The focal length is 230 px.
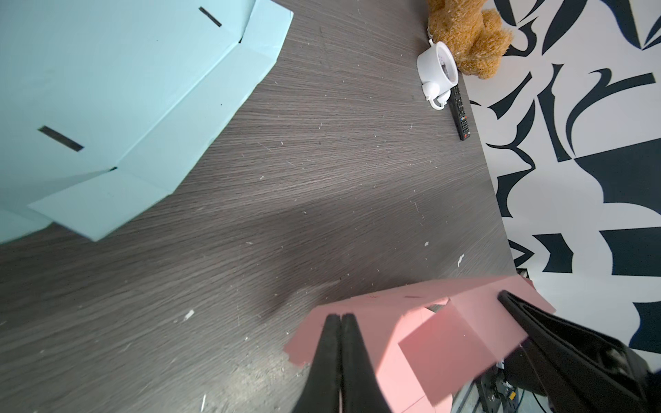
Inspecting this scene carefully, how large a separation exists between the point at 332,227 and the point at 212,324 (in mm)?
137

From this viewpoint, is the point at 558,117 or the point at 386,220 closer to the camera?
the point at 386,220

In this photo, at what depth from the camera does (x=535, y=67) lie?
0.566m

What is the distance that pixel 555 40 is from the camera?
0.534 meters

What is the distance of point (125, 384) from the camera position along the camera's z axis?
0.456 ft

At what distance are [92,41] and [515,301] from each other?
1.143 ft

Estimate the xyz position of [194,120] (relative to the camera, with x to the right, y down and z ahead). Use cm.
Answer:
(-10.8, -5.6, 17.5)

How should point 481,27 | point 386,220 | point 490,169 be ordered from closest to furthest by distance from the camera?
point 386,220 → point 481,27 → point 490,169

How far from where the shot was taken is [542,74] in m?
0.559

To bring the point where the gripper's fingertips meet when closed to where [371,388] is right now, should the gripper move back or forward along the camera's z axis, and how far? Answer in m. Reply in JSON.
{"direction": "back", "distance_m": 0.035}

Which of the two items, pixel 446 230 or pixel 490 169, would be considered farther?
pixel 490 169

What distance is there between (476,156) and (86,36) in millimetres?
677

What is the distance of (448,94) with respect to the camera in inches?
19.50

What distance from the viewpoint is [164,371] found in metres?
0.151

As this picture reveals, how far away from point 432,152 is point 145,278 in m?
0.445

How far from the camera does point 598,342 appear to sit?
150 millimetres

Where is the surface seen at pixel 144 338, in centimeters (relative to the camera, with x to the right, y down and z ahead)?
(-12.3, 8.4, 14.8)

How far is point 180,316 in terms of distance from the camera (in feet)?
0.529

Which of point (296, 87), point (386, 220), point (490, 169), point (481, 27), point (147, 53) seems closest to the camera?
point (147, 53)

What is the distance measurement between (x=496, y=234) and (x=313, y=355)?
1.956ft

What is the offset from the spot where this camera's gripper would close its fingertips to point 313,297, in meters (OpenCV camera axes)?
(-0.023, 0.041, 0.133)

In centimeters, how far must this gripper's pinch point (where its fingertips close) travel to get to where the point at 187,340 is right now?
13.1

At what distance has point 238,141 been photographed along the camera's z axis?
21.0 centimetres

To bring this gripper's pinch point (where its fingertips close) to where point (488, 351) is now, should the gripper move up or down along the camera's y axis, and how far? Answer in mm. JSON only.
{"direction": "down", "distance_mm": 32}

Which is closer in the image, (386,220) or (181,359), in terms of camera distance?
(181,359)

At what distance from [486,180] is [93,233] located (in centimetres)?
70.2

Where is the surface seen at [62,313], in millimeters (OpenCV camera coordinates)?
(-154, 60, 129)
